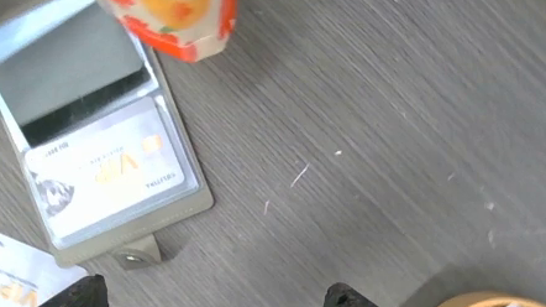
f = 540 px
Prompt: Which half of a mirrored copy of this photo contains the white credit card marked VIP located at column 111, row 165, right or left?
Response: Right

Prompt: Which direction, left or right, do you sweep the white credit card marked VIP to get it farther from the gripper, as the camera sees it?
Response: Left

